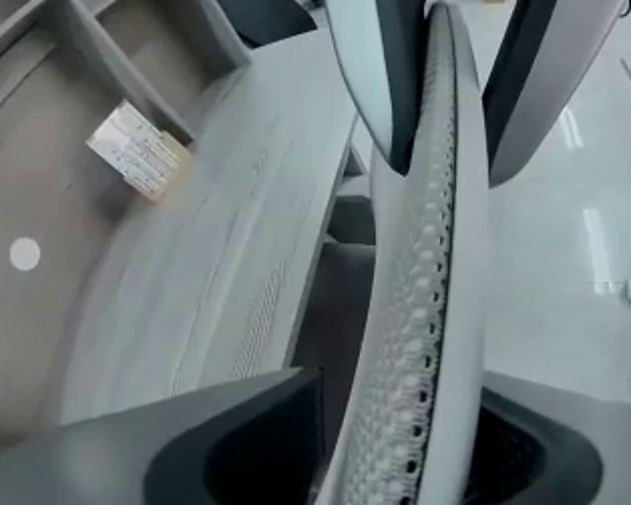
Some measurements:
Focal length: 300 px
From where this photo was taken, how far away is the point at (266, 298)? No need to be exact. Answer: The depth is 30cm.
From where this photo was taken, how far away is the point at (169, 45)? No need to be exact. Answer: The depth is 57cm.
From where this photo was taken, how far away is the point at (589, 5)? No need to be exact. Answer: The depth is 6cm.
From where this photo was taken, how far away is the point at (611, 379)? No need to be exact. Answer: The depth is 55cm.
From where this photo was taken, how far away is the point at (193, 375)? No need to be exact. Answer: The depth is 30cm.
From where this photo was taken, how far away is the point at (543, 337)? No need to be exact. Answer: The depth is 69cm.
